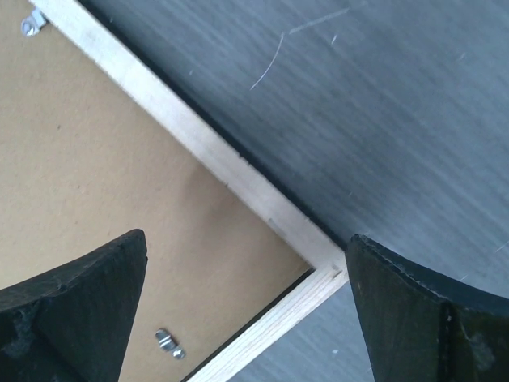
Prompt: Q: lateral offset of the small metal clip @ <167, 344> from the end effector's fingertips. Use a full sentence.
Response: The TCP must translate sideways to align with the small metal clip @ <167, 344>, by 4.8 centimeters to the left.

Prompt: Please report the distance between the lens and the small metal clip @ <167, 344>. Use a full sentence.
Response: The small metal clip @ <167, 344> sits 20.8 centimeters from the camera.

